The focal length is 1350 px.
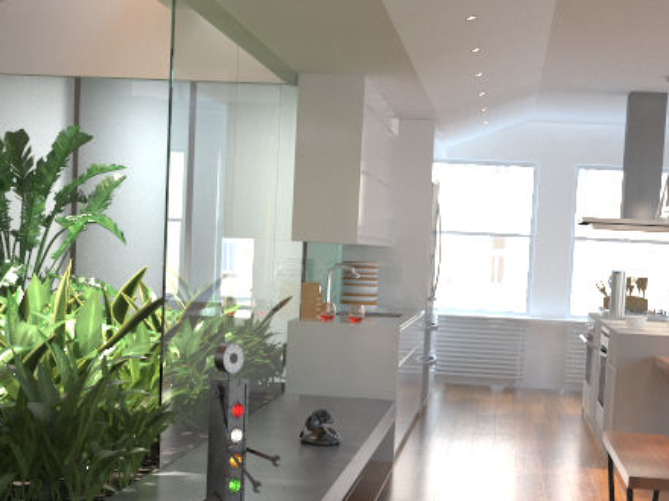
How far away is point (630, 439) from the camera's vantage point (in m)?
6.55

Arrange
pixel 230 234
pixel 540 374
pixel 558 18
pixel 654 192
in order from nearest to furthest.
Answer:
pixel 230 234, pixel 558 18, pixel 654 192, pixel 540 374

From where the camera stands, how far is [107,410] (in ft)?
16.2

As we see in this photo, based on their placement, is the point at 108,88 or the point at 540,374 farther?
the point at 540,374

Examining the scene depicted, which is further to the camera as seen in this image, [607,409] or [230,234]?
[607,409]

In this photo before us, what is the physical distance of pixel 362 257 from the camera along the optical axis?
10498 mm

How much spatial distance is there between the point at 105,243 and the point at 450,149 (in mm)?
4980

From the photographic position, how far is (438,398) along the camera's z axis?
11.6 meters

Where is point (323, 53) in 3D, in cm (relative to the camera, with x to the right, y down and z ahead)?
(-6, -103, 722)

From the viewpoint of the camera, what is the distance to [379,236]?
368 inches

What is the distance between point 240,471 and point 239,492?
71 mm

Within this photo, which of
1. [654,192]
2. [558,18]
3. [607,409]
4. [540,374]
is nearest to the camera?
[558,18]

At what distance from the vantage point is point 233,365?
4.37 metres

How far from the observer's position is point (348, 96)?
26.2ft

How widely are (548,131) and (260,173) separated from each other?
6392 mm

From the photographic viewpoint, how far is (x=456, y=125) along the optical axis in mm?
11182

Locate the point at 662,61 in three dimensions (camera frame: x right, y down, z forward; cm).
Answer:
(207, -119, 863)

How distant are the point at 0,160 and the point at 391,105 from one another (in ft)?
9.81

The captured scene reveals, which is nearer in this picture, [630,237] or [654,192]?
[654,192]

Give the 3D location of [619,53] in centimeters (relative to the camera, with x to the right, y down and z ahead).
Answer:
(175, -120, 841)

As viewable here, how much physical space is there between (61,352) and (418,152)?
575 cm

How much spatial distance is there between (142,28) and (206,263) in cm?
334

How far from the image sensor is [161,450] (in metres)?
5.17
